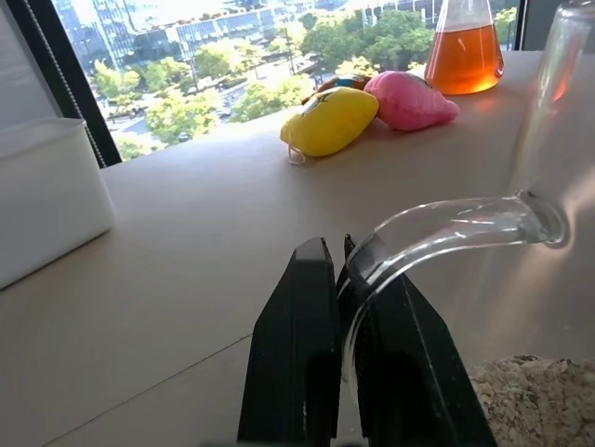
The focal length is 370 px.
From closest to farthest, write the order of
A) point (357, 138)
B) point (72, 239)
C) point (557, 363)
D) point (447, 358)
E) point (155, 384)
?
1. point (447, 358)
2. point (557, 363)
3. point (155, 384)
4. point (72, 239)
5. point (357, 138)

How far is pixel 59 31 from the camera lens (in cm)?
55.4

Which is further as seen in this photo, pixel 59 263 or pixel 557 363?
pixel 59 263

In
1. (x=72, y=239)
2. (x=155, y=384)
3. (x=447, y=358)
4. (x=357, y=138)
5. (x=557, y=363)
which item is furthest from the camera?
(x=357, y=138)

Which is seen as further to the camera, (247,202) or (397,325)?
(247,202)

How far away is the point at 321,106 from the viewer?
401 mm

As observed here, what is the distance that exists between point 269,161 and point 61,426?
0.331 m

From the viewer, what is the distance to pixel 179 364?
20.3 cm

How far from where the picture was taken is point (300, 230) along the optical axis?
0.970ft

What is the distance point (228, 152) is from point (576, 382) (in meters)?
0.455

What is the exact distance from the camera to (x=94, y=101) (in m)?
0.585

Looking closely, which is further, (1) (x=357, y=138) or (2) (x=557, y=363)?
(1) (x=357, y=138)

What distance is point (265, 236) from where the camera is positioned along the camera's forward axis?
300 millimetres

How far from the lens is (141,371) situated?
7.99 inches

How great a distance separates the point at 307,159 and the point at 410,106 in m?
0.127

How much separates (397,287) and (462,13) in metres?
0.509

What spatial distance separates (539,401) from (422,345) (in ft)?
0.278

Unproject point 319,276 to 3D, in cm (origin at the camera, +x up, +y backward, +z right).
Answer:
(-1.0, -7.4, 0.4)

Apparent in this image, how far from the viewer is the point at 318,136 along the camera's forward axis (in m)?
0.398

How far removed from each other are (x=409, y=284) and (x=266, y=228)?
9.53 inches

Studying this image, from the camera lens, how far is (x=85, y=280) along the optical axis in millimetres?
300

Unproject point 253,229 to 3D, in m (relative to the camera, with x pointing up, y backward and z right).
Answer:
(-0.004, -0.314, -0.038)

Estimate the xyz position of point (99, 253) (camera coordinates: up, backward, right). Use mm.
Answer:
(-27, -334, -181)
